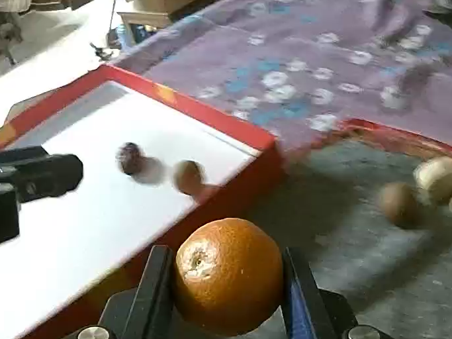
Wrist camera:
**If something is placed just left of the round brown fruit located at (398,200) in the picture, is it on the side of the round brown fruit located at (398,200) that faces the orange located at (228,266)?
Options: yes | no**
yes

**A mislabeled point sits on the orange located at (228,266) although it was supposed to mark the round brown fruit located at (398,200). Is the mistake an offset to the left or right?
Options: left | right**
left

